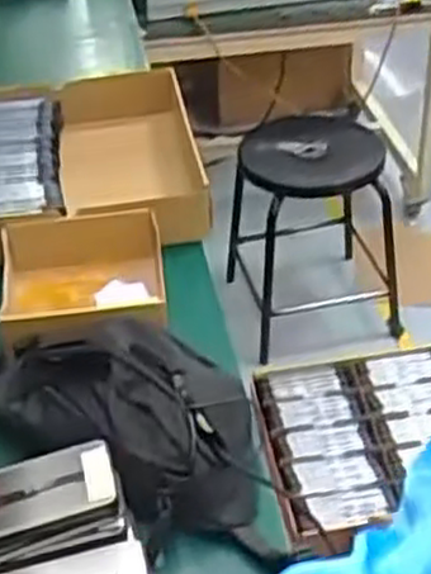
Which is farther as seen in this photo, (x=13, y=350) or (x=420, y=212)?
(x=420, y=212)

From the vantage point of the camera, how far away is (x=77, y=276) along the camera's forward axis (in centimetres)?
119.7

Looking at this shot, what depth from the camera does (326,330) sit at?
2255 mm

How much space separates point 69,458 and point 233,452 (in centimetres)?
15.3

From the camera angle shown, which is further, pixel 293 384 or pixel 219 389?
pixel 293 384

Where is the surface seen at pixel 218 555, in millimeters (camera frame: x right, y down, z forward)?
(3, 240, 825)

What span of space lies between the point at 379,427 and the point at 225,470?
75.9cm

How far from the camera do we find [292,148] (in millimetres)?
2059

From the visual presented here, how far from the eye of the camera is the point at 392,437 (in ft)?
5.054

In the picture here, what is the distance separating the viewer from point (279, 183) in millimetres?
2073

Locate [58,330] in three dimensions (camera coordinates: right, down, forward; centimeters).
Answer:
(-17.3, 4.8, 101.8)

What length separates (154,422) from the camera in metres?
0.841

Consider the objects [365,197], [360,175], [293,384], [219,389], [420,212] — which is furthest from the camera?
[420,212]

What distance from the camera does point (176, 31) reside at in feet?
7.293

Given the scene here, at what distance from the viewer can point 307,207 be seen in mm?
2430

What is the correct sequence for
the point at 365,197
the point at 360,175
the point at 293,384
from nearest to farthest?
the point at 293,384 < the point at 360,175 < the point at 365,197

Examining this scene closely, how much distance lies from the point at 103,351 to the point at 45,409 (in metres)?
0.085

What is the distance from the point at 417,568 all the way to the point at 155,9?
198.1cm

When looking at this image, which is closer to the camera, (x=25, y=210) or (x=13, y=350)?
(x=13, y=350)

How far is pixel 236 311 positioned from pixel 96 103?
0.852 meters

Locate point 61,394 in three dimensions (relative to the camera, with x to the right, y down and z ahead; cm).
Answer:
(-15.2, 10.6, 90.5)

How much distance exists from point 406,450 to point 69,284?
669 mm

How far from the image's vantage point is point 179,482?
0.831 m
